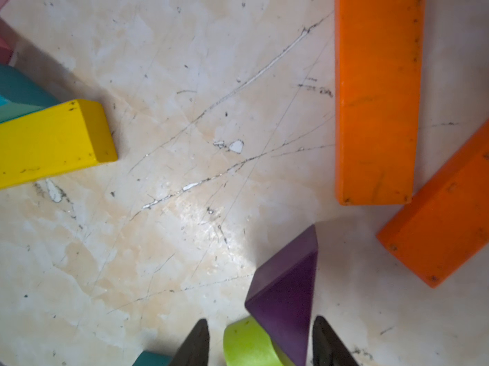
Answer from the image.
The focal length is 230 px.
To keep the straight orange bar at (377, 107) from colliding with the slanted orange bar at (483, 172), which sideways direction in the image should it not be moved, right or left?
Right.
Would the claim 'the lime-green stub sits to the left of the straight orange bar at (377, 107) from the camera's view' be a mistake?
No.
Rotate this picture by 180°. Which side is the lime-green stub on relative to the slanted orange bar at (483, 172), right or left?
Right.
